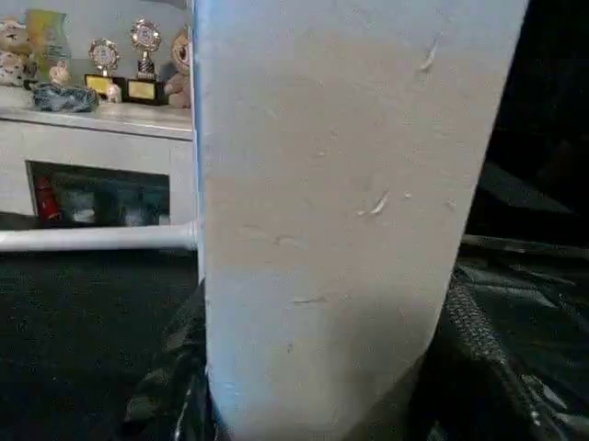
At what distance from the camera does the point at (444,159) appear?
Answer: ~5.6 cm.
